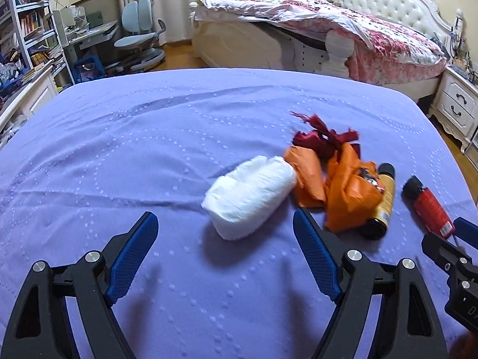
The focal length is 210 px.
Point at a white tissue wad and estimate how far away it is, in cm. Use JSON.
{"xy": [241, 199], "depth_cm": 11.9}
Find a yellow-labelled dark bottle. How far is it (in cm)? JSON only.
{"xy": [375, 228], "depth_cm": 11.2}
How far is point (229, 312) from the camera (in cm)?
10.1
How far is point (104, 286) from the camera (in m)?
0.06
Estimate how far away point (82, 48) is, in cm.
137.2
